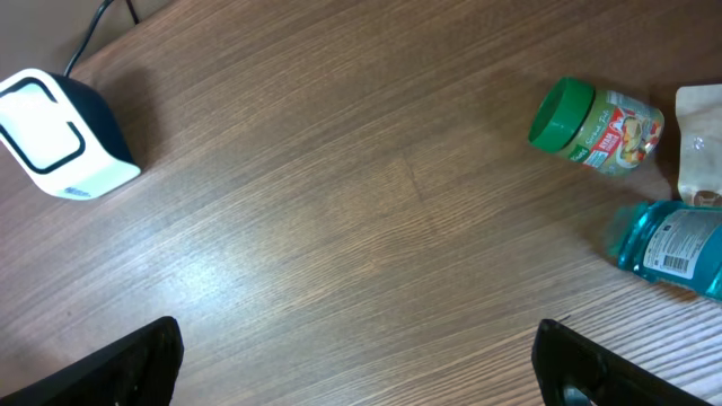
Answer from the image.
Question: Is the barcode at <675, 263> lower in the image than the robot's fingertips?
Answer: No.

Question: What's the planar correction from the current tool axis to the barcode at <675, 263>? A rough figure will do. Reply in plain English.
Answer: It's 25cm right and 9cm down in the gripper's frame.

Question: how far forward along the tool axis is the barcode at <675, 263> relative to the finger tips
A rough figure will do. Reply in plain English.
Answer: Looks like 17cm.

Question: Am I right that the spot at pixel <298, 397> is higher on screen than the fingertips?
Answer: No.

